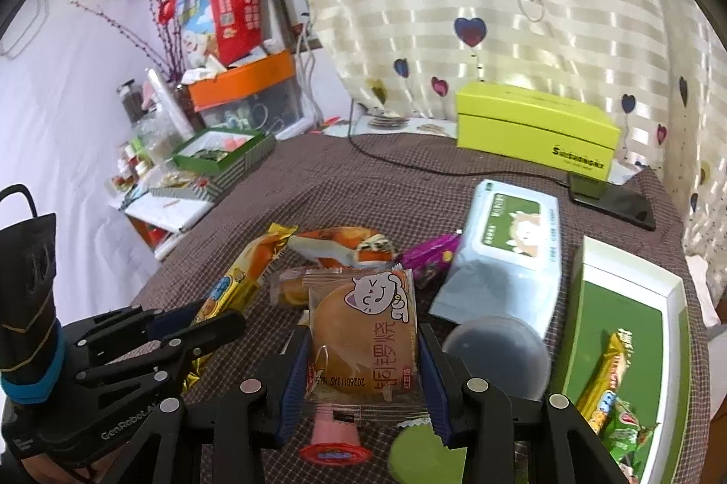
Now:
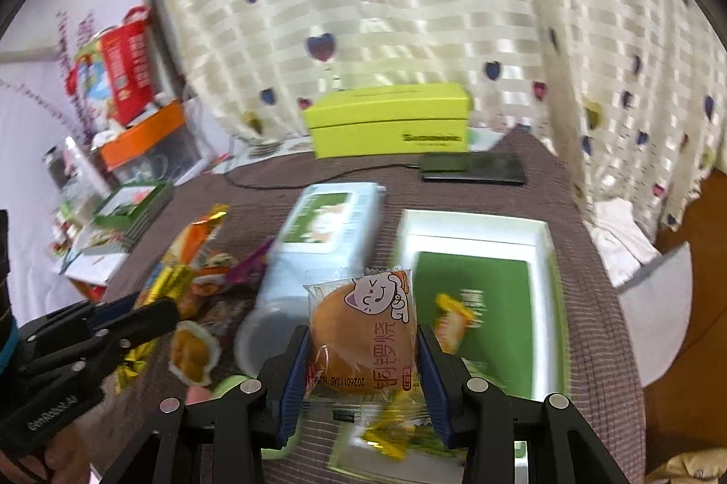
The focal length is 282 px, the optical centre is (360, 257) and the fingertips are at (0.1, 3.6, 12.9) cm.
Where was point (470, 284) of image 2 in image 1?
[622, 323]
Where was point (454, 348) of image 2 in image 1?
[619, 386]
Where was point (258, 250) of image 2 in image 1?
[440, 243]
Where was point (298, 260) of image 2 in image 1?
[501, 269]
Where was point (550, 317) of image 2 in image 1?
[675, 370]
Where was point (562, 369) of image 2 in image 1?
[681, 418]
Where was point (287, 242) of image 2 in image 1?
[486, 245]
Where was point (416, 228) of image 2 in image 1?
[588, 258]
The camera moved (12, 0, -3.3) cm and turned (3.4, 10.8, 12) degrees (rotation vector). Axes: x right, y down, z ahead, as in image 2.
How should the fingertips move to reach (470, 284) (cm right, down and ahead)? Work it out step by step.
Match in image 1: (622, 323)
Lens distortion: too large to triangulate
Depth by eye ≈ 24.7 cm
Right of the camera ≈ 10.2 cm
Down from the camera ≈ 2.5 cm
From the fingertips = (right, down, depth) − fingertips = (10.2, 2.5, 24.7) − (0.1, 3.6, 12.9) = (10.1, -1.1, 11.8) cm
Between the fingers? no
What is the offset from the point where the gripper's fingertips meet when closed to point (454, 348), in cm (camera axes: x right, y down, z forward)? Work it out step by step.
Match in image 1: (619, 386)
Lens distortion: too large to triangulate
Depth by eye ≈ 19.6 cm
Right of the camera ≈ 7.0 cm
Down from the camera ≈ 6.8 cm
From the fingertips = (right, down, depth) − fingertips = (7.0, 6.8, 19.6) − (0.1, 3.6, 12.9) = (6.9, 3.2, 6.7) cm
Between the fingers? no
